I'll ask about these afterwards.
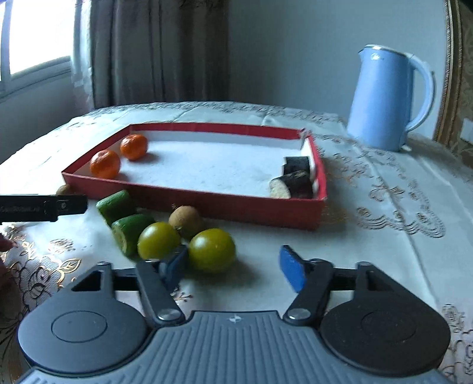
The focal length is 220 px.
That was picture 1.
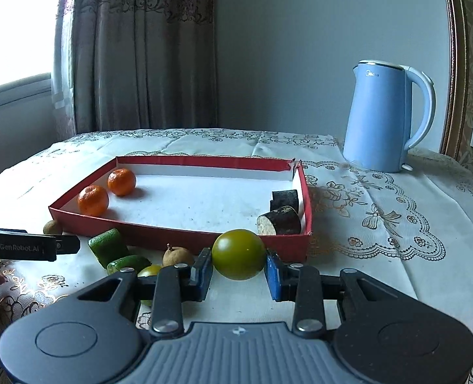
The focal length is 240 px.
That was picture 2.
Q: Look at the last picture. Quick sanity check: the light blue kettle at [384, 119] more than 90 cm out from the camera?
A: Nope
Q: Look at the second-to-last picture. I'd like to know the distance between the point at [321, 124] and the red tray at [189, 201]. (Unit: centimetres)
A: I get 43.1 cm.
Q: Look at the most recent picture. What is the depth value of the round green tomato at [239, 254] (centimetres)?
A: 12.3 cm or so.
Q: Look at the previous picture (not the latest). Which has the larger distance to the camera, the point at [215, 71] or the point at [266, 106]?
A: That would be the point at [215, 71].
